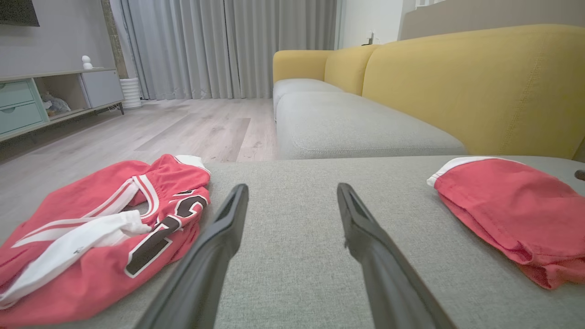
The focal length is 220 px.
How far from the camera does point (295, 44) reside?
3311 mm

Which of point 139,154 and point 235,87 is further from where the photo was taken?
point 235,87

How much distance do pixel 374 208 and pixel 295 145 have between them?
0.421 metres

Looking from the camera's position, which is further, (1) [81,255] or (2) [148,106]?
(2) [148,106]

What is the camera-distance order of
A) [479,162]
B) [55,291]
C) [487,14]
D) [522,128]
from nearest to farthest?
[55,291] → [479,162] → [522,128] → [487,14]

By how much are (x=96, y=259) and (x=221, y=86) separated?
372.6 centimetres

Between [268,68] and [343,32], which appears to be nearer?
[343,32]

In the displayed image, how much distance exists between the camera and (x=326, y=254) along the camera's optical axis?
22.6 centimetres

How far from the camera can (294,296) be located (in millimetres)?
189

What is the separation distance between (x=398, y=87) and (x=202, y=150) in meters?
1.255

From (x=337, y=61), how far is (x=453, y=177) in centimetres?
219.5

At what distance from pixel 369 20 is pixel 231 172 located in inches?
95.94

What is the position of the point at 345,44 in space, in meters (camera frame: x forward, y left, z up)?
(2.848, -0.687, 1.679)

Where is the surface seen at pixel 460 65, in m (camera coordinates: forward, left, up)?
(0.753, -0.584, 0.378)

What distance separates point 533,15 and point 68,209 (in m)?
1.429

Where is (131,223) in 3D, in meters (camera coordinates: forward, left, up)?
(0.207, 0.151, -0.047)

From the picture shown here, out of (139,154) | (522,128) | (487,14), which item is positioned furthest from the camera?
(139,154)

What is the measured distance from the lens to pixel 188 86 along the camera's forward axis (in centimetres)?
341.7

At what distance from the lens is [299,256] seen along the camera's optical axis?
225 millimetres

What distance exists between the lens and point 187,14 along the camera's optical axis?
3.015 meters

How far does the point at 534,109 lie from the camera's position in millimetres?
571

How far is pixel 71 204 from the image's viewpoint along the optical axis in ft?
0.893

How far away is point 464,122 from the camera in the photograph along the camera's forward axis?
2.434ft
